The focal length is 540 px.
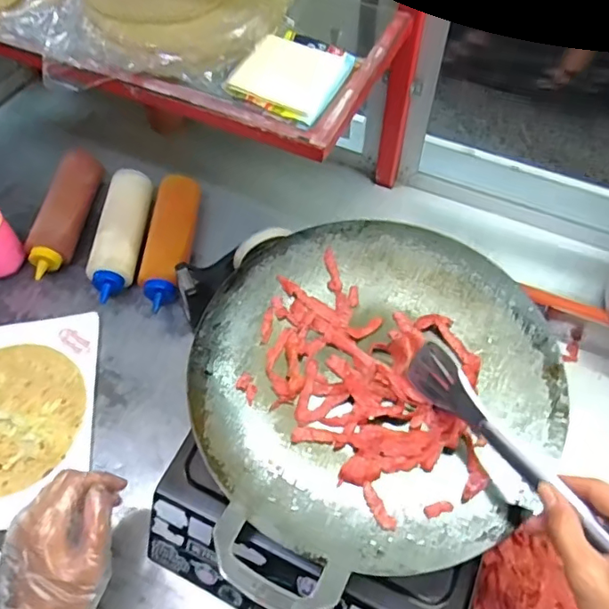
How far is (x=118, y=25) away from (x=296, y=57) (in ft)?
0.59

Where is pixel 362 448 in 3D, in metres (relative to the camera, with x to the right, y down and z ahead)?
(0.050, 0.123, 0.459)

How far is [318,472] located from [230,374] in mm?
119

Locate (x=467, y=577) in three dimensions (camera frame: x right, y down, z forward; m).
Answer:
(0.135, 0.225, 0.442)

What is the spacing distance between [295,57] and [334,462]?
387mm

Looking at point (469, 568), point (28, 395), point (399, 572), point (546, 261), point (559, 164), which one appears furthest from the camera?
point (559, 164)

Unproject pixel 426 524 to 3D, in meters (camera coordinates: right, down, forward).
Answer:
(0.096, 0.175, 0.425)

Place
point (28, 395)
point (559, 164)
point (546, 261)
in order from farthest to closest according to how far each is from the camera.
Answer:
1. point (559, 164)
2. point (546, 261)
3. point (28, 395)

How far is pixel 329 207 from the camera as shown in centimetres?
84.1

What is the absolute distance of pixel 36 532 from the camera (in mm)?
432

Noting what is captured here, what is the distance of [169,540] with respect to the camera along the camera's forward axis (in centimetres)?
49.4

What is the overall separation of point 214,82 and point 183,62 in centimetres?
3.4

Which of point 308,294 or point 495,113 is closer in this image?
point 308,294

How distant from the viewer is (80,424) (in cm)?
62.2

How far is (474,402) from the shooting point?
433 millimetres

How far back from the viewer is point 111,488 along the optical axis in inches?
19.08

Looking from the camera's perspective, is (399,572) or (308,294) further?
(308,294)

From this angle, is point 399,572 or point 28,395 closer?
point 399,572

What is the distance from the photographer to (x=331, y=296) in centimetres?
54.3

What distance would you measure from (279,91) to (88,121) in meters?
0.56

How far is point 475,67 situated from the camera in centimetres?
247.6

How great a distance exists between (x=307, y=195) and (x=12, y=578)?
0.63 meters

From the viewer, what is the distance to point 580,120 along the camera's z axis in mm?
2372
